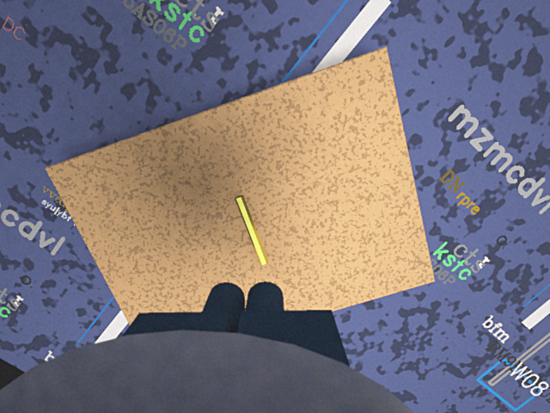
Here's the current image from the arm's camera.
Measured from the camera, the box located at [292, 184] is 15.2 centimetres away.
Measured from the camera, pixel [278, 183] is 15.2 centimetres away.
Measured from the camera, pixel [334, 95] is 14.1 centimetres away.
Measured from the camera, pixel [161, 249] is 16.1 centimetres away.
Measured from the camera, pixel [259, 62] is 15.6 centimetres away.
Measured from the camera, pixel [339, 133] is 14.6 centimetres away.
